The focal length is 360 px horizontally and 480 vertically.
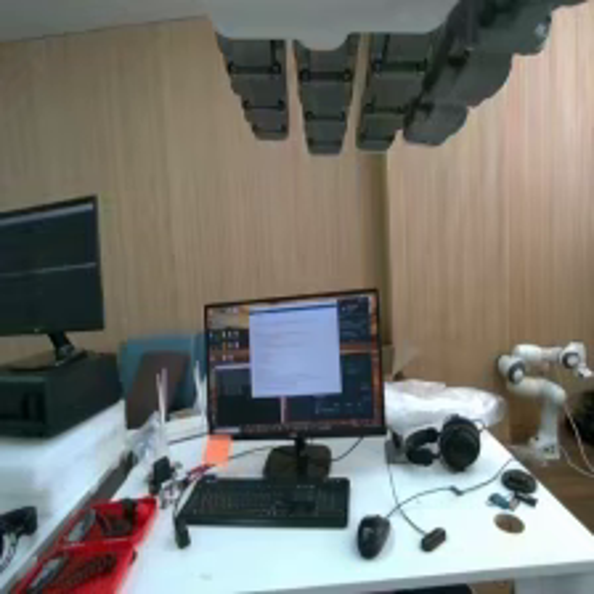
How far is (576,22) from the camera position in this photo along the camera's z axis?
2658 millimetres

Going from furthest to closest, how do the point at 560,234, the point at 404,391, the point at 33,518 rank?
the point at 560,234 → the point at 404,391 → the point at 33,518

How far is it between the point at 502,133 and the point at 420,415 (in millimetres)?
2236

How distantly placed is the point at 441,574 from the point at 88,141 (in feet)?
10.28

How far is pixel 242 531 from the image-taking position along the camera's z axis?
0.88m

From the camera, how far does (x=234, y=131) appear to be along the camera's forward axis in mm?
2778

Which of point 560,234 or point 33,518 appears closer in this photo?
point 33,518

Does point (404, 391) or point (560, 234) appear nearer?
point (404, 391)

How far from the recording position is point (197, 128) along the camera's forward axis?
2782 millimetres

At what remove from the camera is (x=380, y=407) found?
1047 millimetres

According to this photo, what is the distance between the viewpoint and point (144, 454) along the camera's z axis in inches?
44.82

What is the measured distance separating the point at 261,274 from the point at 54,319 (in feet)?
5.60

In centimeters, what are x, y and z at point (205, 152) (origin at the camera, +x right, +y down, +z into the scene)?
(-73.2, -82.9, 278.4)

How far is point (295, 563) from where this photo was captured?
2.545 feet

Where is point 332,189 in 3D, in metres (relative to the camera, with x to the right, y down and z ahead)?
(0.244, -0.611, 2.780)

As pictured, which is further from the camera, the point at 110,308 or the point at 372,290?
the point at 110,308

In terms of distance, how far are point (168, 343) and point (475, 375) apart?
2.26 metres

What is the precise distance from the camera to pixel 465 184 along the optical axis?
8.684 ft

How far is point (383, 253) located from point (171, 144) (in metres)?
1.75

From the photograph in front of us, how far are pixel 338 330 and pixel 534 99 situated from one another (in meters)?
2.54

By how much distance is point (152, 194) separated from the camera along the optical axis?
2797mm

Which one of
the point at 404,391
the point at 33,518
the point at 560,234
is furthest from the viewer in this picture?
the point at 560,234

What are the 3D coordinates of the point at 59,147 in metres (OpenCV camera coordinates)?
(-1.884, -0.875, 2.814)
